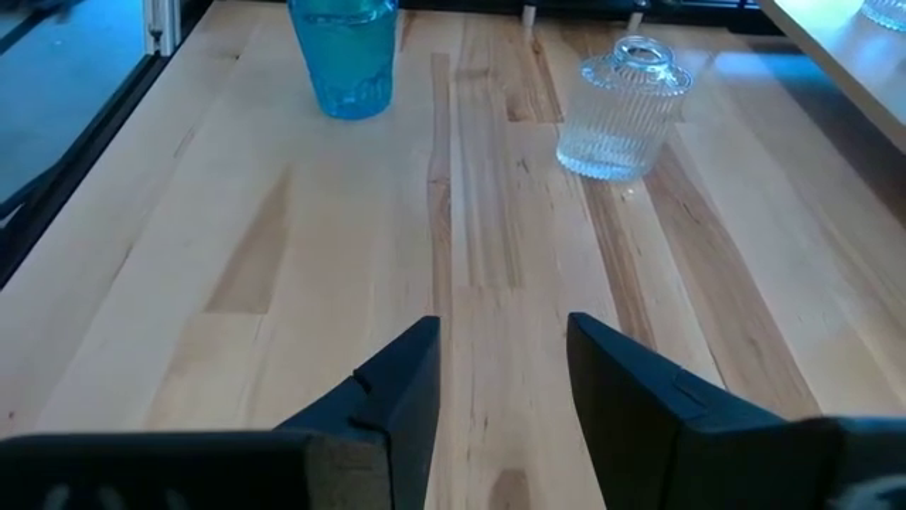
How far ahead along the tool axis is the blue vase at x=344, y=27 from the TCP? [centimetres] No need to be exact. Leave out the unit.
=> 22
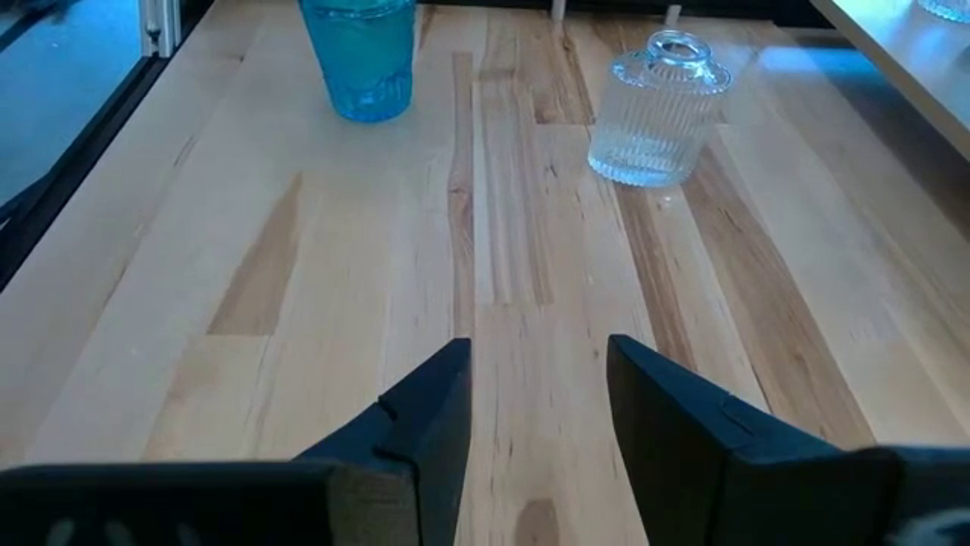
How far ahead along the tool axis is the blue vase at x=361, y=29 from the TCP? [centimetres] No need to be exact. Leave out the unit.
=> 22
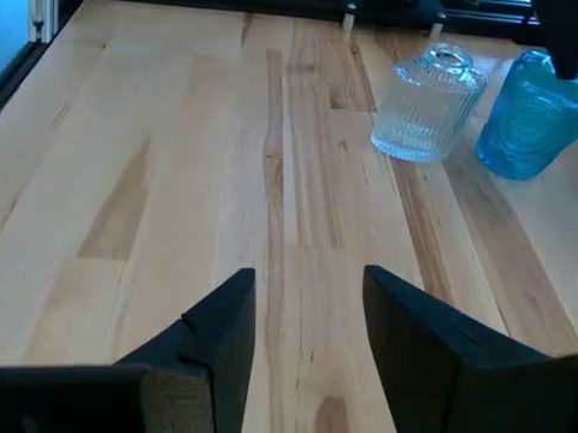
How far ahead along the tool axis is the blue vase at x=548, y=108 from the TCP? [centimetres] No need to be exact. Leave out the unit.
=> 18
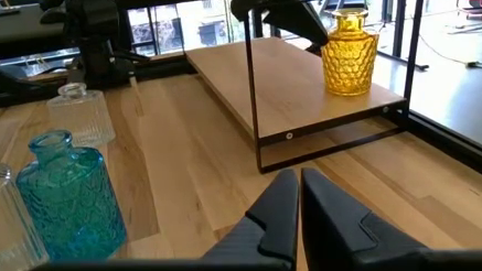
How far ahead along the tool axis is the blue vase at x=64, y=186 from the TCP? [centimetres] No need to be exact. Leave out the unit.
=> 13
